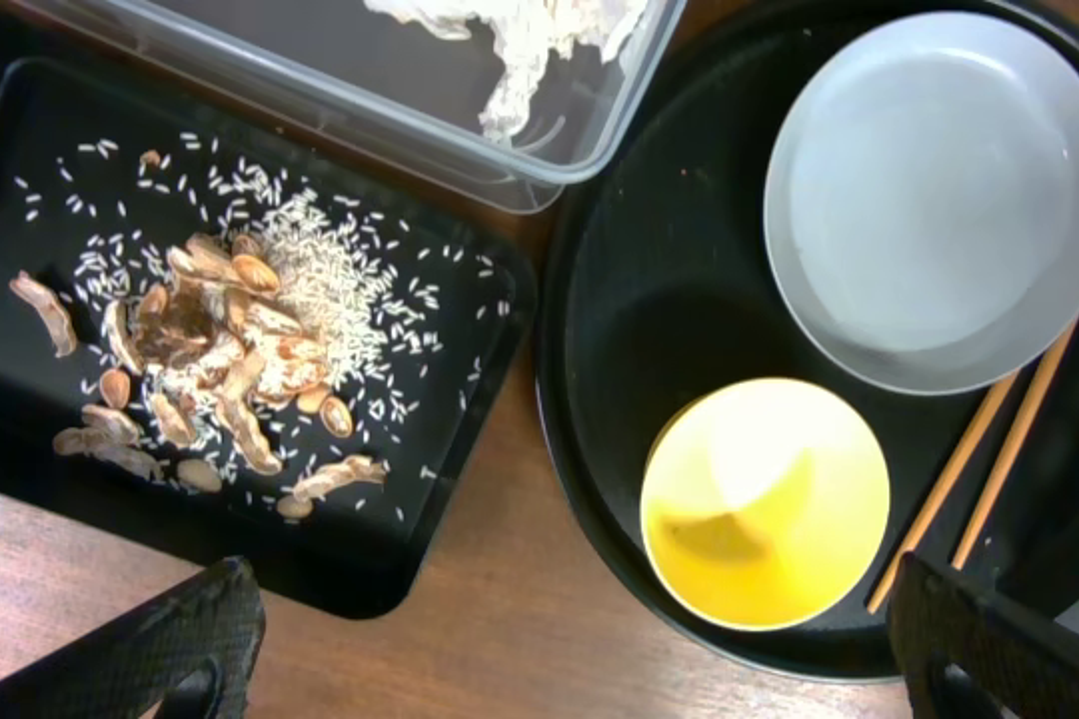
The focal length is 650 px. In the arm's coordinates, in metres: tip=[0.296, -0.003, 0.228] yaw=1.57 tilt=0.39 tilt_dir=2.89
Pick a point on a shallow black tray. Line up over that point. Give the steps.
Shallow black tray: at (342, 560)
Where the gripper would land: (533, 391)
Gap right in the image: about -0.095 m
Gap up in the image: about -0.087 m
Image right, in the arm's axes = (cos(yaw), sin(yaw)) = (cos(1.57), sin(1.57)) = (0.001, 1.000)
Image up, in the arm's axes = (-sin(yaw), cos(yaw)) = (-1.000, 0.001)
Move = gap right * image right + gap up * image up = -0.095 * (0.001, 1.000) + (-0.087) * (-1.000, 0.001) = (0.087, -0.095) m
Target = tip + move = (0.296, -0.003) + (0.087, -0.095) = (0.383, -0.098) m
Distance to move = sqrt(0.087^2 + (-0.095)^2) = 0.129 m
Lined up before moving (within 0.02 m)? 0.129 >= 0.02, so no
